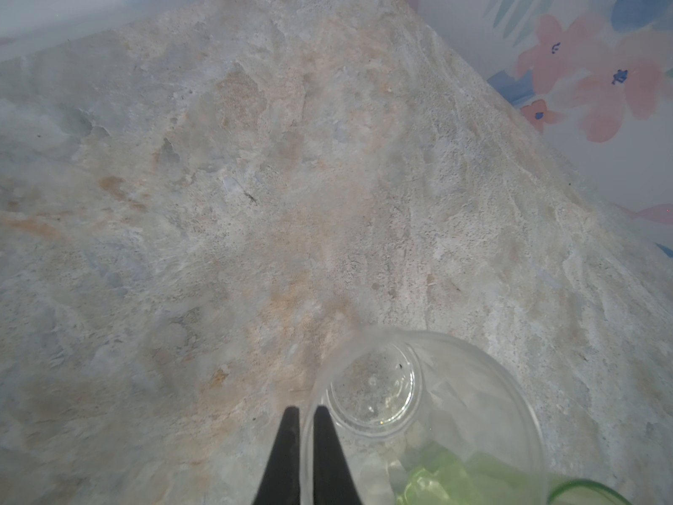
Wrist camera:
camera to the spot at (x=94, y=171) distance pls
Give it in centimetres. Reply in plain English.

The spot at (x=94, y=171) appears at a camera distance of 15.7 centimetres.

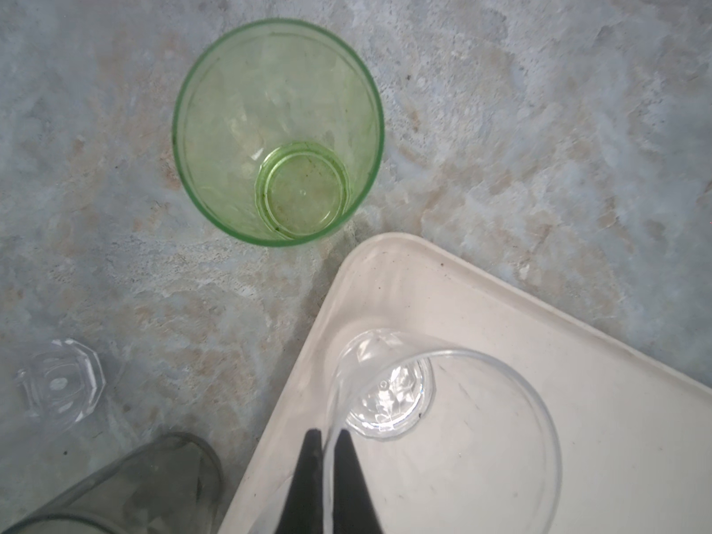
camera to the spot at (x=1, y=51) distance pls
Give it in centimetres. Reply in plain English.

The spot at (x=1, y=51) appears at a camera distance of 17.4 centimetres.

